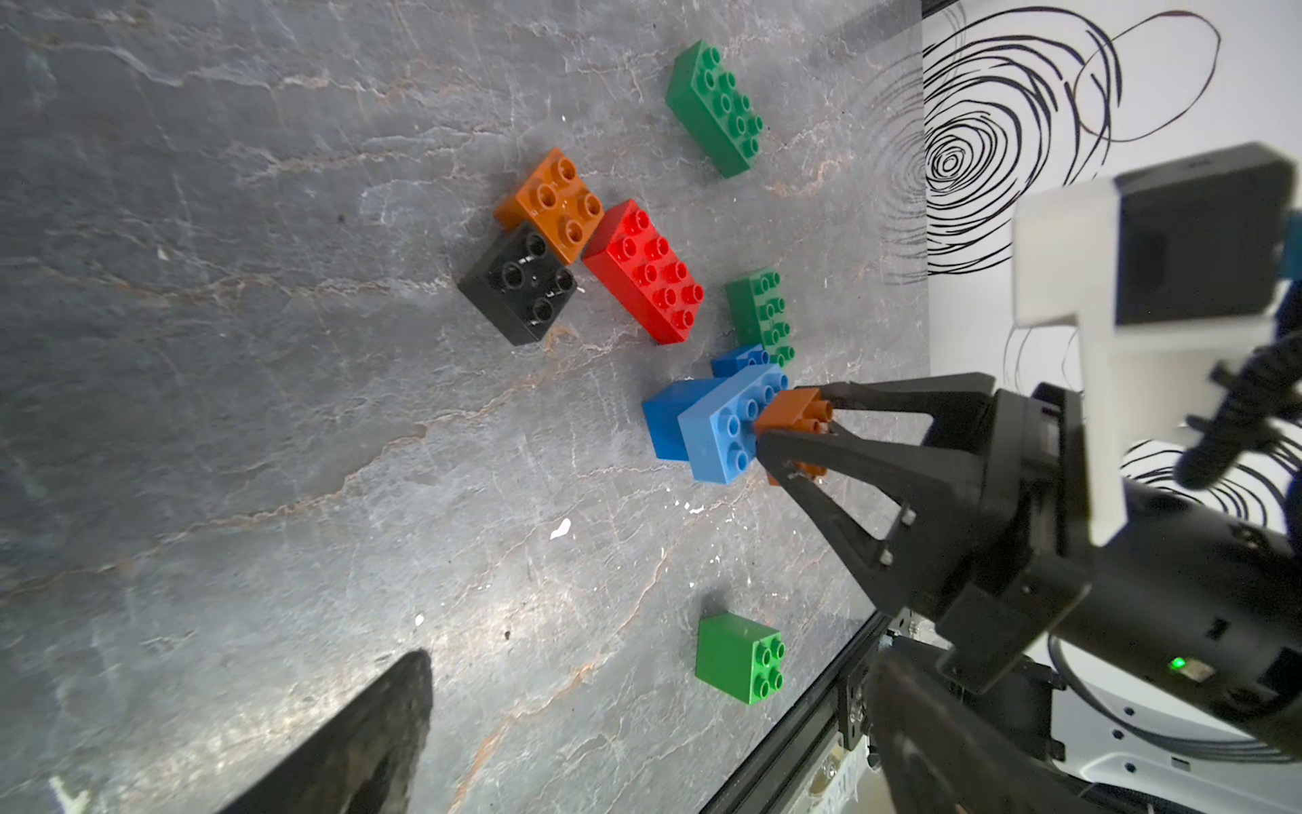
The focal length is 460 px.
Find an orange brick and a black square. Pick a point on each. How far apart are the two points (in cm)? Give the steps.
Orange brick: at (553, 199), depth ≈ 17.9 cm
Black square: at (517, 283), depth ≈ 16.8 cm
Difference in the image plane ≈ 3.6 cm
Depth difference = 17.9 - 16.8 = 1.1 cm
Total distance = √(difference in the image plane² + depth difference²) = √(3.6² + 1.1²) = 3.8 cm
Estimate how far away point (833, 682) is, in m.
0.412
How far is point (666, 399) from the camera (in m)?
0.242
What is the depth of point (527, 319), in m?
0.174
